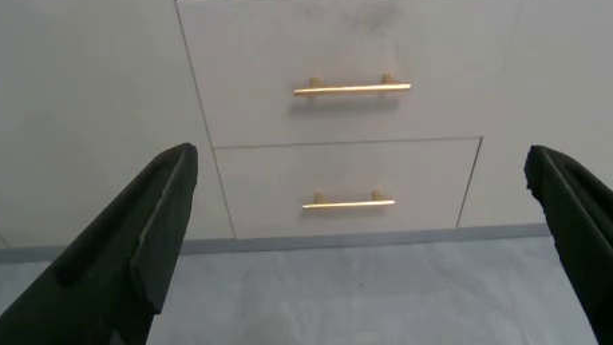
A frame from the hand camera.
### From this vantage point, how far off is pixel x=115, y=111? Round it. Tell me briefly.
Its depth is about 24 inches.

### Camera-to-pixel x=469, y=27 range? Round it. Tell me briefly.
20 inches.

### Depth of pixel x=341, y=268 from the viewer? Round it. Tell me briefly.
I'd estimate 31 inches.

